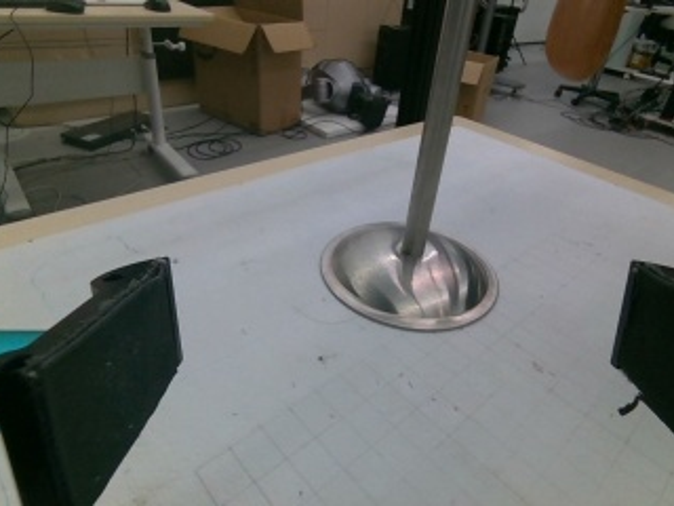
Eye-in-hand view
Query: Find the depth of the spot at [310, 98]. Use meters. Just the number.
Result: 2.731
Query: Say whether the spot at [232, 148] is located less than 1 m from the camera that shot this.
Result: No.
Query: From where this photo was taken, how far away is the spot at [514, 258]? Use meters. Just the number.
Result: 0.424
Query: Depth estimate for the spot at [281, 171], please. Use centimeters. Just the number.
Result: 54.2
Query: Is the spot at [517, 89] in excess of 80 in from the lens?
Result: Yes.
